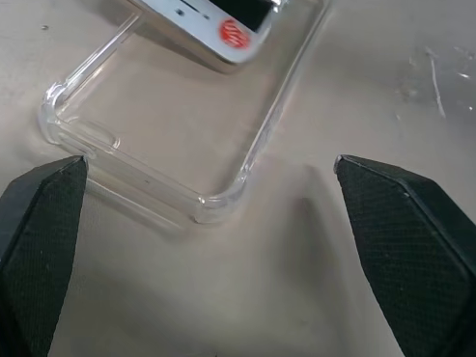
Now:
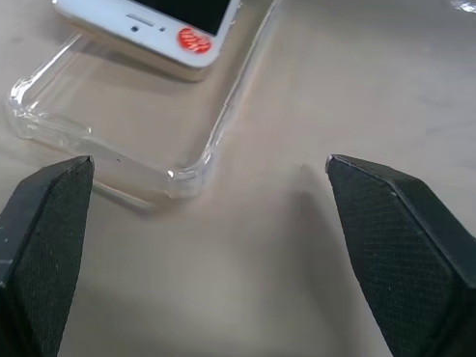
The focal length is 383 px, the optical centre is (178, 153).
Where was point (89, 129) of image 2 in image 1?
moved
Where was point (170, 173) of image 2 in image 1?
moved
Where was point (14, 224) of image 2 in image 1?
on the gripper
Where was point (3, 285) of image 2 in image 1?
on the gripper
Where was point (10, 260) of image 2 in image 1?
on the gripper
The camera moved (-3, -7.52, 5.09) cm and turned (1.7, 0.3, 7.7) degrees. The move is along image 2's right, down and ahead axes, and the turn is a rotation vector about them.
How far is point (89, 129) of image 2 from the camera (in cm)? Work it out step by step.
Match in image 1: it moved, so can't triangulate
Depth by eye ≈ 11.6 cm
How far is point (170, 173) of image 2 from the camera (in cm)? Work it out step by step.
Match in image 1: it moved, so can't triangulate
Depth by eye ≈ 11.0 cm
